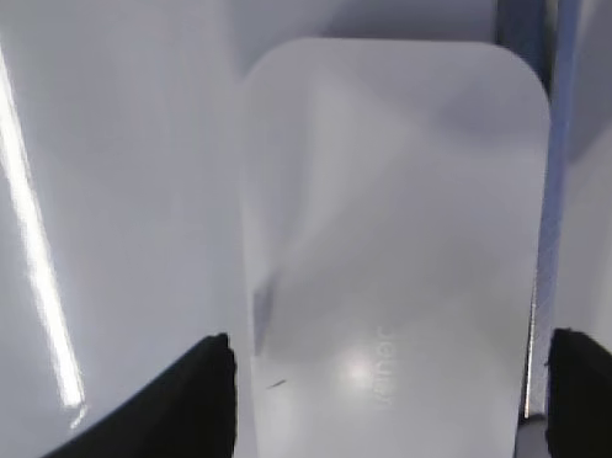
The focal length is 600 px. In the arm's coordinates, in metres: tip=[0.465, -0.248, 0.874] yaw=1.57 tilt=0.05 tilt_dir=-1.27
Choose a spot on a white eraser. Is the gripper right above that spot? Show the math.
White eraser: at (392, 281)
Where the gripper would land: (390, 335)
Error right in the image ≈ 0.001 m
Error up in the image ≈ 0.013 m
Image right, in the arm's axes = (cos(yaw), sin(yaw)) = (cos(1.57), sin(1.57)) = (0.001, 1.000)
Image up, in the arm's axes = (-sin(yaw), cos(yaw)) = (-1.000, 0.001)
Move = error right × image right + error up × image up = 0.001 × (0.001, 1.000) + 0.013 × (-1.000, 0.001) = (-0.013, 0.001) m
New position = tip + move = (0.465, -0.248) + (-0.013, 0.001) = (0.452, -0.247) m
Distance to move = √((-0.013)² + 0.001²) = 0.013 m
Lined up (within 0.02 m)? 0.013 < 0.02, so yes
